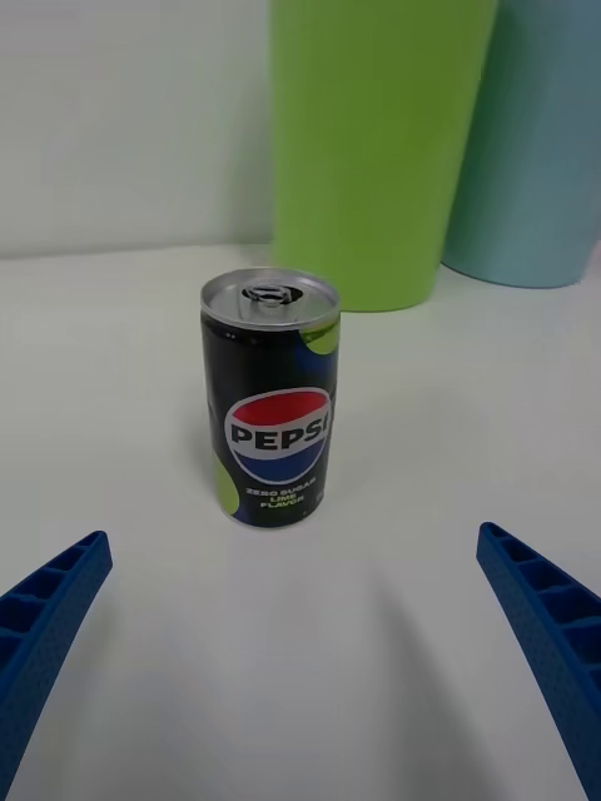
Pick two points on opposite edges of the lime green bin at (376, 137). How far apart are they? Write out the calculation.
Actual size ≈ 14.1 cm
Edges: (273, 156), (462, 156)
Size in pixels = 462 - 273 = 189 px
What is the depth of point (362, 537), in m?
0.216
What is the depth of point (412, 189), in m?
0.348
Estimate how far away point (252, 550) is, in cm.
20.9
